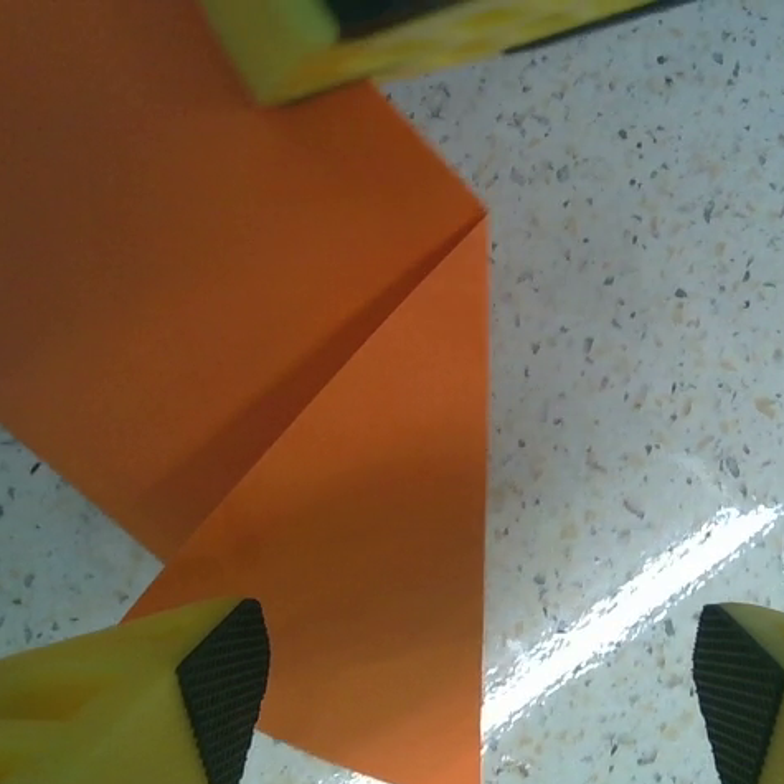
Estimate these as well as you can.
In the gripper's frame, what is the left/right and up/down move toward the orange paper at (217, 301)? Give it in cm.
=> left: 4.3 centimeters; up: 3.9 centimeters
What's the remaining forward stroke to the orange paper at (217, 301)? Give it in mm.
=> 32 millimeters
